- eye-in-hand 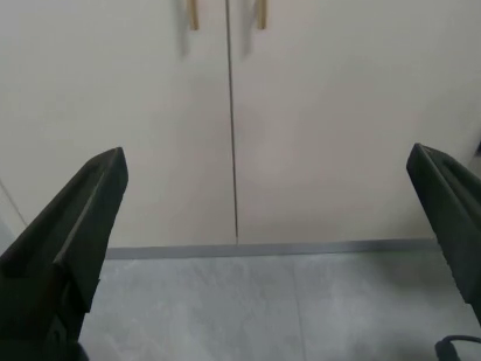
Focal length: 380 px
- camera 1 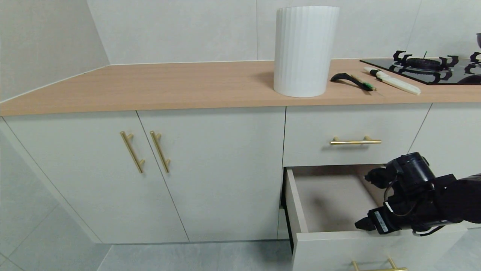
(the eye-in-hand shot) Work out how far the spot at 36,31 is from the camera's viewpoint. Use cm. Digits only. 48.5
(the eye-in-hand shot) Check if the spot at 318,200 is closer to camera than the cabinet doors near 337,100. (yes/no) No
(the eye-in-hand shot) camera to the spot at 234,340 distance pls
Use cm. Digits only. 76.2
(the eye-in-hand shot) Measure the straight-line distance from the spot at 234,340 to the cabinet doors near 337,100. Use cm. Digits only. 50.5
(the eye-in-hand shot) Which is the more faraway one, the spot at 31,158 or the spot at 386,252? spot at 386,252
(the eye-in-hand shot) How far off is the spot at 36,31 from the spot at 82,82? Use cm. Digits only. 8.2
